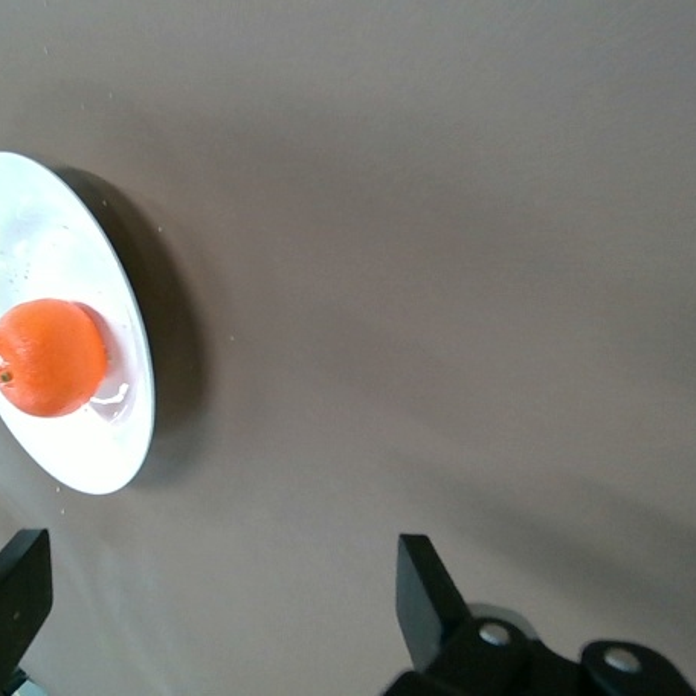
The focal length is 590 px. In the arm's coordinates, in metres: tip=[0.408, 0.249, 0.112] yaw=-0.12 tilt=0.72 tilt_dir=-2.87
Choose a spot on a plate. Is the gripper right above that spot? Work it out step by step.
Plate: at (25, 241)
Where the gripper would land: (411, 397)
Offset right in the image ≈ -0.270 m
Offset up in the image ≈ 0.032 m
Image right, in the arm's axes = (cos(yaw), sin(yaw)) = (cos(-0.12), sin(-0.12)) = (0.993, -0.120)
Image up, in the arm's axes = (-sin(yaw), cos(yaw)) = (0.120, 0.993)
Move = offset right · image right + offset up · image up = -0.270 · (0.993, -0.120) + 0.032 · (0.120, 0.993) = (-0.264, 0.064) m
New position = tip + move = (0.408, 0.249) + (-0.264, 0.064) = (0.144, 0.313) m
Length of the move = √((-0.264)² + 0.064²) = 0.272 m
Lined up (within 0.02 m)? 0.272 ≥ 0.02, so no
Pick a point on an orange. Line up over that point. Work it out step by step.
Orange: at (48, 356)
Where the gripper would land: (411, 397)
Offset right in the image ≈ -0.198 m
Offset up in the image ≈ -0.019 m (measured parallel to the ground, though from here the point appears above the landing spot)
Image right, in the arm's axes = (cos(yaw), sin(yaw)) = (cos(-0.12), sin(-0.12)) = (0.993, -0.120)
Image up, in the arm's axes = (-sin(yaw), cos(yaw)) = (0.120, 0.993)
Move = offset right · image right + offset up · image up = -0.198 · (0.993, -0.120) + (-0.019) · (0.120, 0.993) = (-0.199, 0.005) m
New position = tip + move = (0.408, 0.249) + (-0.199, 0.005) = (0.209, 0.254) m
Length of the move = √((-0.199)² + 0.005²) = 0.199 m
Lined up already (within 0.02 m)? 0.199 ≥ 0.02, so no
